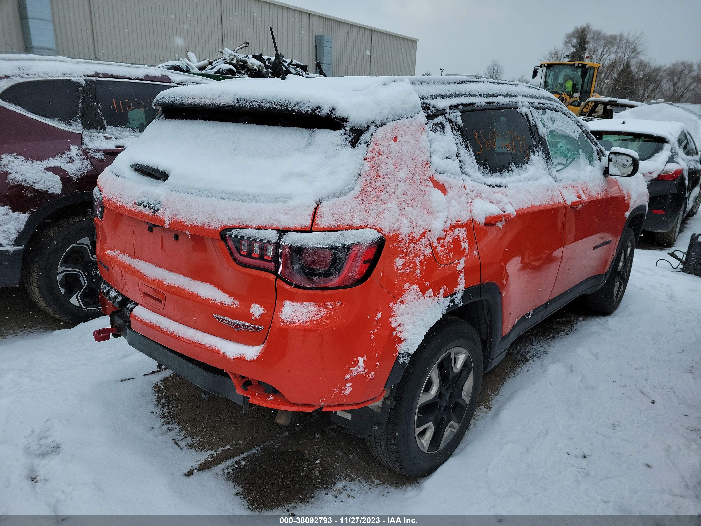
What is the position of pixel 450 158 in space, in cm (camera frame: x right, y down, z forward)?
(46, -48, 214)

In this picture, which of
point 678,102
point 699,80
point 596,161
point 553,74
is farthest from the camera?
point 699,80

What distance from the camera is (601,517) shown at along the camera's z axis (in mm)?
2121

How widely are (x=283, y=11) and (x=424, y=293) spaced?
25921 mm

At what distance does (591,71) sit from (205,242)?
950 inches

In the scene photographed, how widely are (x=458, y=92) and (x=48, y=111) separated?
3126mm

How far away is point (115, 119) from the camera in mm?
3961

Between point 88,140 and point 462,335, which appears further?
point 88,140

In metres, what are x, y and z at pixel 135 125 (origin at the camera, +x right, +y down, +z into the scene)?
(-1.90, -1.21, 4.09)

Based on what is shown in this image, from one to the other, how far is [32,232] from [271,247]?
2592mm

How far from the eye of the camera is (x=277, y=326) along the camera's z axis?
5.62 feet

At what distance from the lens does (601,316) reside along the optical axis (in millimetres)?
4348

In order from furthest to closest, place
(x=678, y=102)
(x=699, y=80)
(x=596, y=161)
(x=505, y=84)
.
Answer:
(x=699, y=80), (x=678, y=102), (x=596, y=161), (x=505, y=84)

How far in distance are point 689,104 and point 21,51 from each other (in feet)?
158

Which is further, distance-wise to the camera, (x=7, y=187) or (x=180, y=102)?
(x=7, y=187)

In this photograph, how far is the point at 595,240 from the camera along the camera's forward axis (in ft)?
11.3

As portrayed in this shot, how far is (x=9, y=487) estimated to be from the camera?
2.06 meters

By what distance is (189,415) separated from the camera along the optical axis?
108 inches

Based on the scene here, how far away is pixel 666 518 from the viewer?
6.98 ft

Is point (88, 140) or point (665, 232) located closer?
point (88, 140)

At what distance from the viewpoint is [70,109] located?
145 inches

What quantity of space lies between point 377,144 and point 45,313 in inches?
143

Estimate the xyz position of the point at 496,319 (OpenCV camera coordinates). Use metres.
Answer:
(0.78, 0.30, 2.47)
